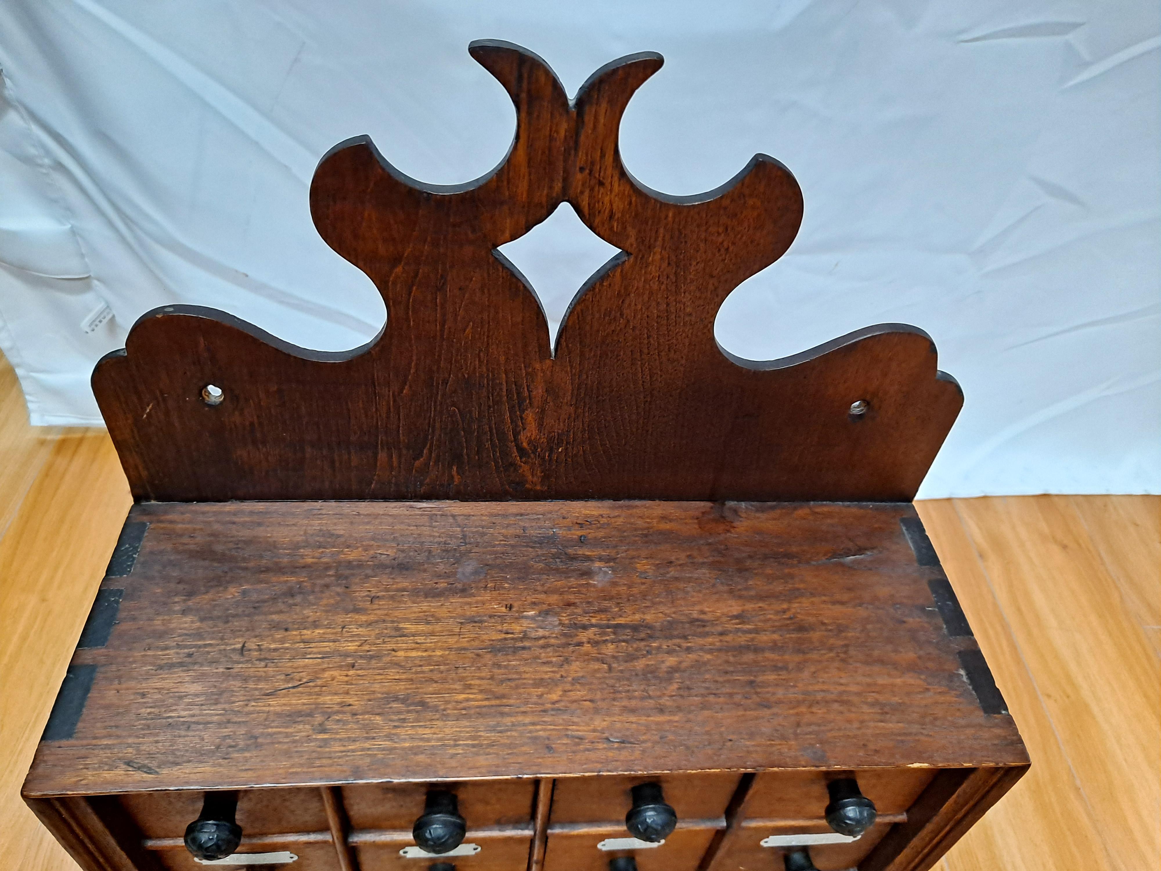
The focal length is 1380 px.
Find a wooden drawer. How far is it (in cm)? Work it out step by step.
Pixel: (250, 811)
Edges: (113, 799), (324, 811)
Apparent span = √((324 - 113)² + (811 - 799)²) = 211 px
Physical span ≈ 8.7 cm
Distance = focal length · physical span / apparent span = 1380 · 8.7 / 211 = 56.9 cm
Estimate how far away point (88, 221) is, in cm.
79.6
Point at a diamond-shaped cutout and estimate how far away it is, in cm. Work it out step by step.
Pixel: (559, 260)
Edges: (552, 345), (571, 207)
Apparent span = √((571 - 552)² + (345 - 207)²) = 139 px
Physical span ≈ 8.1 cm
Distance = focal length · physical span / apparent span = 1380 · 8.1 / 139 = 80.4 cm
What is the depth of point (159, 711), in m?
0.538
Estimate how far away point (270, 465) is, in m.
0.596
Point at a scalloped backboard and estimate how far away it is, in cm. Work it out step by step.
Pixel: (499, 356)
Edges: (93, 373), (929, 338)
Apparent span = √((929 - 93)² + (373 - 338)²) = 837 px
Physical span ≈ 34.8 cm
Distance = focal length · physical span / apparent span = 1380 · 34.8 / 837 = 57.4 cm
